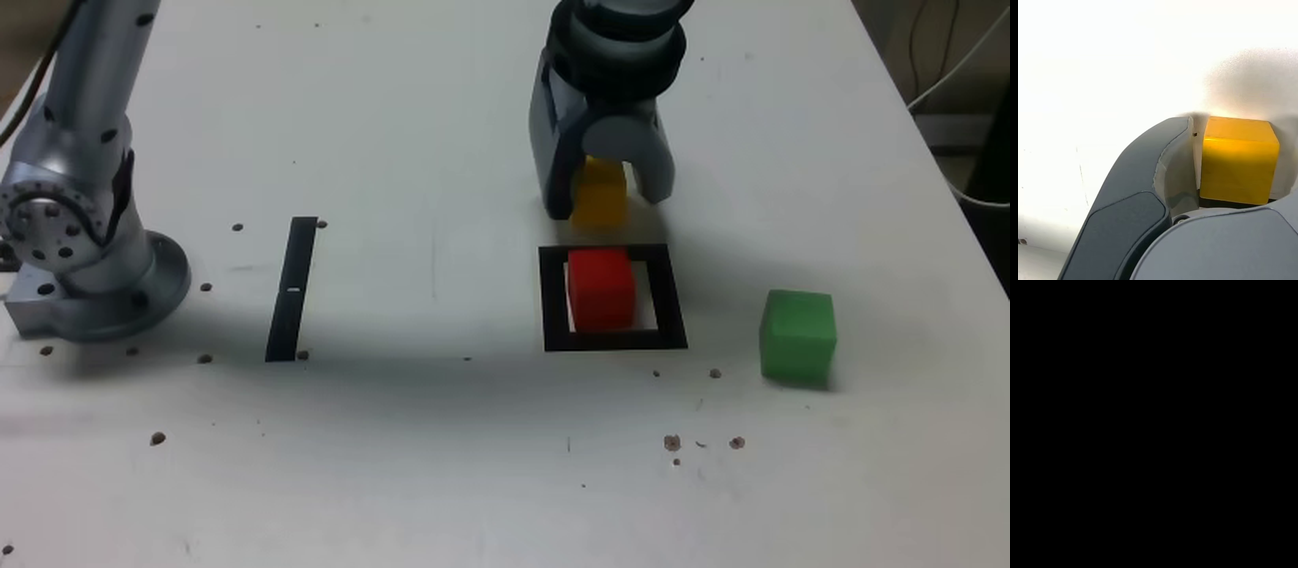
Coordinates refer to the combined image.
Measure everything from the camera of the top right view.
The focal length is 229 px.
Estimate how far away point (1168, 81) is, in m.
0.153
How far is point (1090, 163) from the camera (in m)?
0.191
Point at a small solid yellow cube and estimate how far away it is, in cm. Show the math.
Location: (1239, 160)
Opposite edges: (1201, 161), (1275, 165)
Apparent span = √((1275 − 1201)² + (165 − 161)²) = 74 px
Physical span ≈ 3.8 cm
Depth = focal length × physical span ÷ apparent span = 229 × 3.8 ÷ 74 = 11.8 cm
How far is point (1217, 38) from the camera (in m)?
0.137
